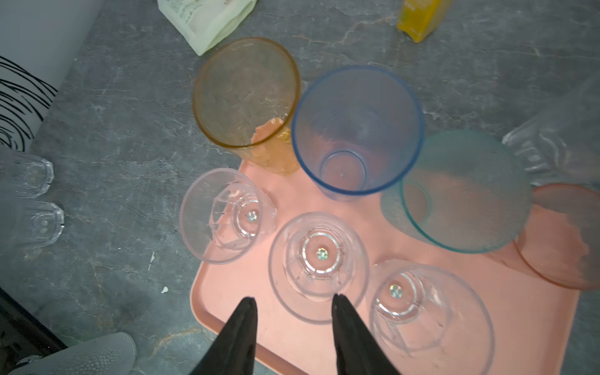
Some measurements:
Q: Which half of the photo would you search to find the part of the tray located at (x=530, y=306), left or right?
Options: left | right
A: right
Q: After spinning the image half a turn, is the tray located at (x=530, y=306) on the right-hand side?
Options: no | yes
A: no
